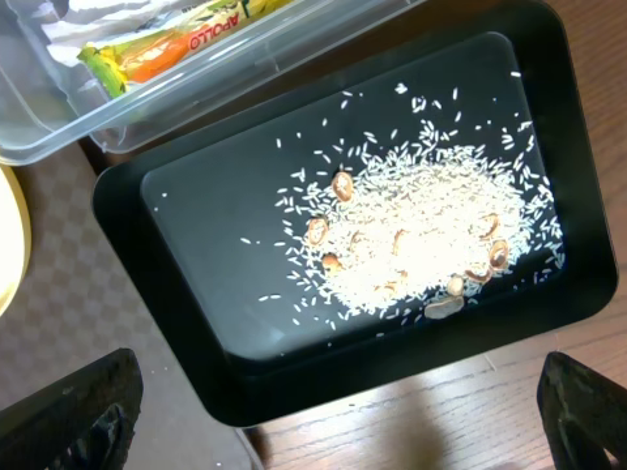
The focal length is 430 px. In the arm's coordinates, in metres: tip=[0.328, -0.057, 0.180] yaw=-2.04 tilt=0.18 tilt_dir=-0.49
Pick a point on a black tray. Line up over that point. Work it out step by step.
Black tray: at (264, 370)
Where the gripper would land: (335, 215)
Gap right in the picture: about -0.053 m
Gap up in the picture: about -0.119 m
Picture right, in the arm's axes = (cos(yaw), sin(yaw)) = (cos(-2.04), sin(-2.04)) = (-0.452, -0.892)
Picture up, in the arm's axes = (-sin(yaw), cos(yaw)) = (0.892, -0.452)
Move = gap right * picture right + gap up * picture up = -0.053 * (-0.452, -0.892) + (-0.119) * (0.892, -0.452) = (-0.082, 0.101) m
New position = tip + move = (0.328, -0.057) + (-0.082, 0.101) = (0.246, 0.044) m
Length of the move = sqrt((-0.082)^2 + 0.101^2) = 0.130 m
Lined up to begin with (within 0.02 m)? 0.130 >= 0.02, so no
